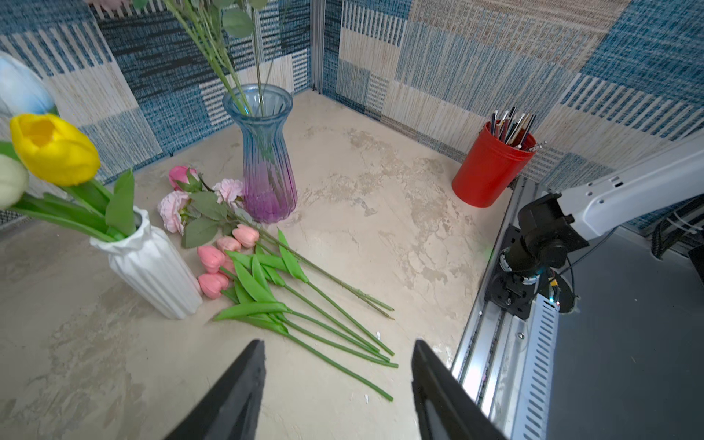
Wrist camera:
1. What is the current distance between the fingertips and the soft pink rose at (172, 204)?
Approximately 446 mm
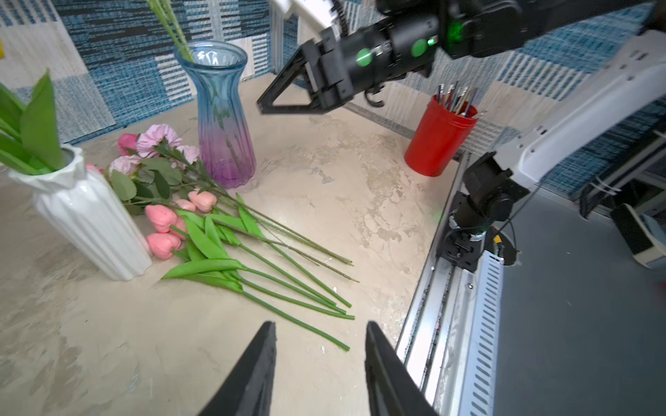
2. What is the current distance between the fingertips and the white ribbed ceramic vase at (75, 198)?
Approximately 281 mm
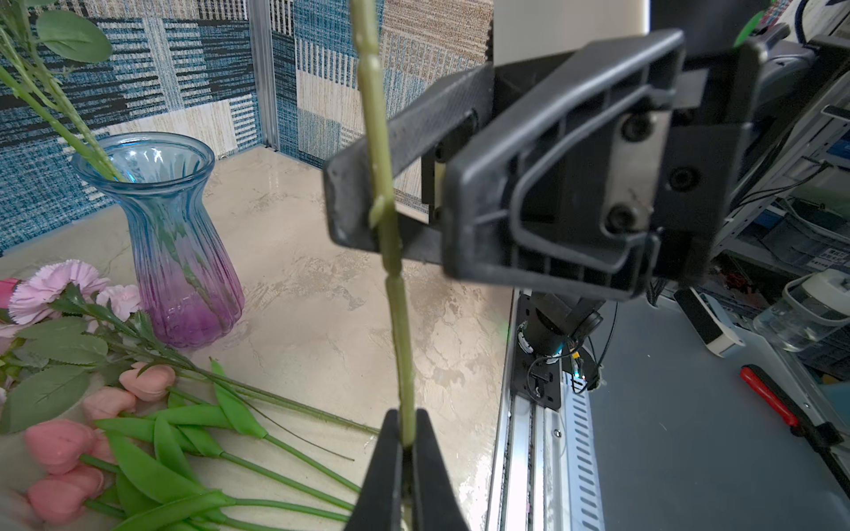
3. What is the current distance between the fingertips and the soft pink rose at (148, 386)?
Approximately 353 mm
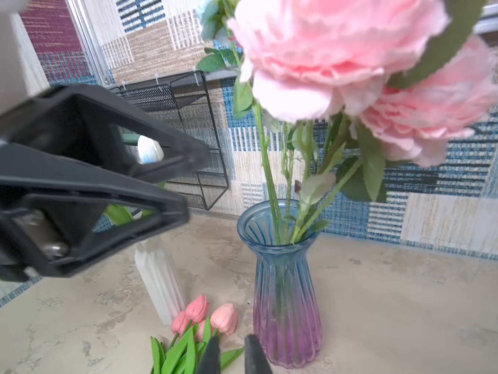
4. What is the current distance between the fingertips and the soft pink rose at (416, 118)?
Approximately 138 mm
